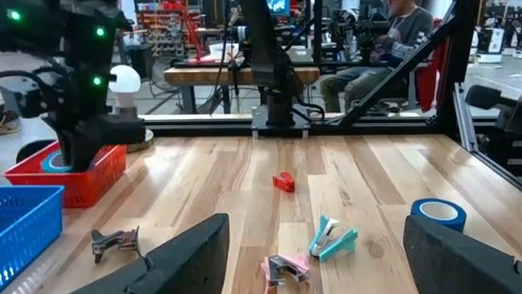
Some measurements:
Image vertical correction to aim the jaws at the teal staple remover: Down.
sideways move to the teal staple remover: Right 1.2 inches.
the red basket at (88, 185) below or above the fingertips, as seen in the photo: Above.
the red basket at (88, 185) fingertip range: 17.6 inches.
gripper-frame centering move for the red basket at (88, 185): Left 11.0 inches / down 4.4 inches.
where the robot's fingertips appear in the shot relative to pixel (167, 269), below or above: Above.
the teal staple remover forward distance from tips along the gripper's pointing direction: 9.3 inches.
